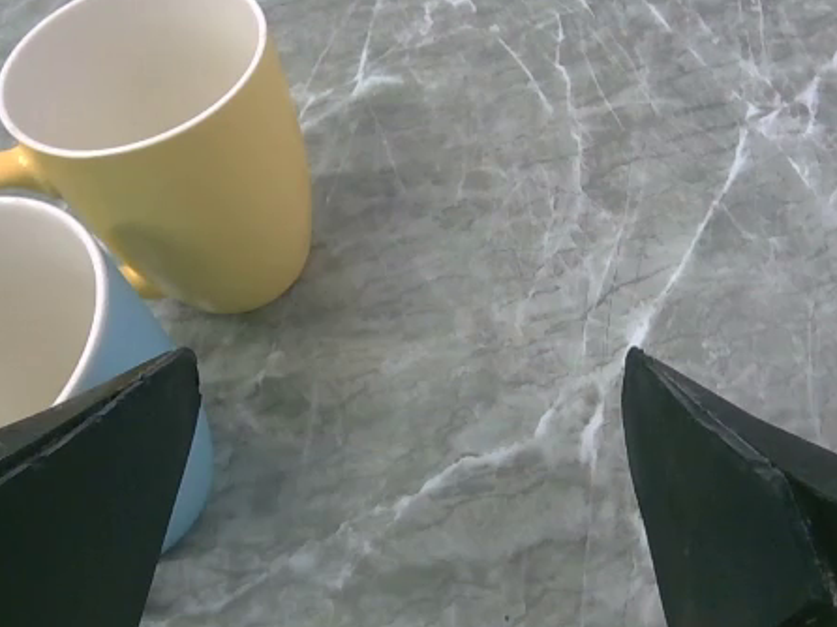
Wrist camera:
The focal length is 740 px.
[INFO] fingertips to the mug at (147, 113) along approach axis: 12.3 cm
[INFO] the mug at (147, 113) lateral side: Left
